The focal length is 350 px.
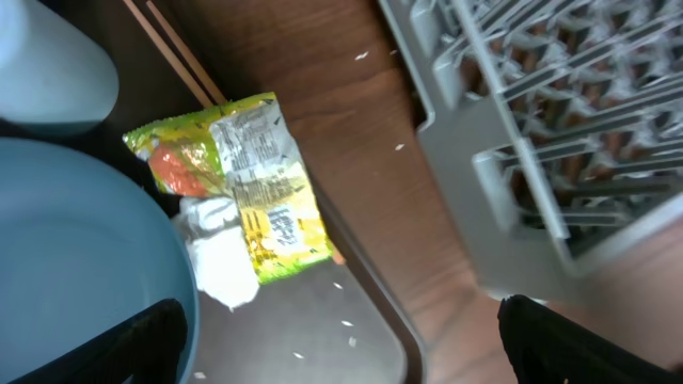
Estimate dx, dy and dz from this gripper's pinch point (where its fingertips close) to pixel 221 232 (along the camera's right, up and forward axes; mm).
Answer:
(-80, 8, 133)

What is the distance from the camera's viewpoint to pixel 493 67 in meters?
0.198

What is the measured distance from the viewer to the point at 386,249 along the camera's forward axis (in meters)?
0.285

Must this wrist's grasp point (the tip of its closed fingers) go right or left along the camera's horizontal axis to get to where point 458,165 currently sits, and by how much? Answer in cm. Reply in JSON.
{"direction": "right", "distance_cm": 8.8}

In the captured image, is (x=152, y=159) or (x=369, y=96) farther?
(x=369, y=96)

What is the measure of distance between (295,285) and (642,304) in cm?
34.8

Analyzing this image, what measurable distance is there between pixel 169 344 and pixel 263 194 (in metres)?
0.156

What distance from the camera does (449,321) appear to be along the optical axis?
11.64 inches

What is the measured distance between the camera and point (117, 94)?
244 mm

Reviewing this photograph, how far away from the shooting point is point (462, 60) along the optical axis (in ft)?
0.744

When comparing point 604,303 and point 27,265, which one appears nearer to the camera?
point 27,265

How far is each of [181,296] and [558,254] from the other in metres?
0.235

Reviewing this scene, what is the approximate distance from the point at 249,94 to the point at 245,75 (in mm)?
15

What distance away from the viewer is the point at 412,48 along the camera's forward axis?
0.255 meters

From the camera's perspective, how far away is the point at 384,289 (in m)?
0.278

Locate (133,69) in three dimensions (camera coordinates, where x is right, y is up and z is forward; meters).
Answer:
(-0.151, 0.089, 0.247)

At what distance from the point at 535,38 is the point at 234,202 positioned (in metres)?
0.293

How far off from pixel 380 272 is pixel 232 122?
162 mm

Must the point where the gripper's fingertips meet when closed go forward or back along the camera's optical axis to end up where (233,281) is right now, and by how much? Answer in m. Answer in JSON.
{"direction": "forward", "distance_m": 0.137}

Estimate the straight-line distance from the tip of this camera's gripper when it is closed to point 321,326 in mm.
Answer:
188

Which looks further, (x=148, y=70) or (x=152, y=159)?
(x=148, y=70)

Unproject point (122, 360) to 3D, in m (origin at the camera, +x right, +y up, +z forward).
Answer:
(-0.044, -0.033, 0.068)

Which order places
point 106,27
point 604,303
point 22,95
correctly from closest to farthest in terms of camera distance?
1. point 22,95
2. point 106,27
3. point 604,303

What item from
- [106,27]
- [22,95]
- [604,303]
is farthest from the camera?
[604,303]

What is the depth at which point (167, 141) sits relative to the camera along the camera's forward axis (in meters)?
0.221

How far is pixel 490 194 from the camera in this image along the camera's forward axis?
24.4 cm

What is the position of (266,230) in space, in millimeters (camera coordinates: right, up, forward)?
(-52, -25, 232)
